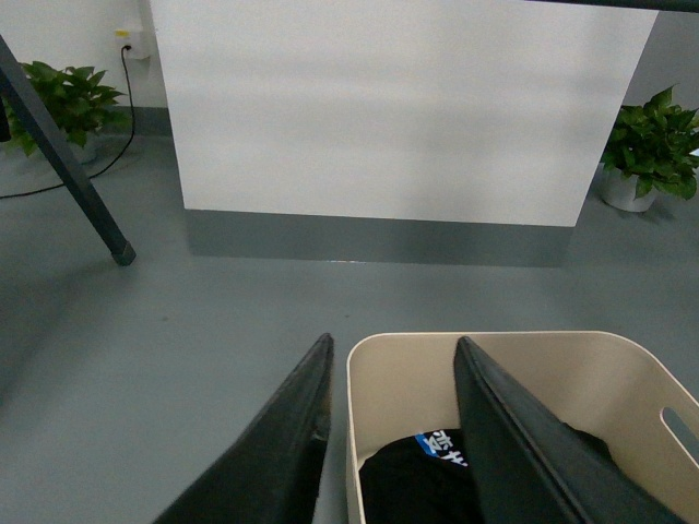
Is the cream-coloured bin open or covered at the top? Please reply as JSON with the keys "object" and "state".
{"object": "cream-coloured bin", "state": "open"}
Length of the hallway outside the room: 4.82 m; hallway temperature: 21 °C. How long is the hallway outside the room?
The hallway outside the room is 4.82 m long.
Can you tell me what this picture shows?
A gripper's two dark fingers reach toward a cream bin holding black fabric, on a grey floor with a white partition and leafy potted plants behind.
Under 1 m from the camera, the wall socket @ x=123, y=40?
nope
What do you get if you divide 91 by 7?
Dividing 91 by 7 gives 13.
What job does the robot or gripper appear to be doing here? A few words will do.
Handling dark fabric in a bin
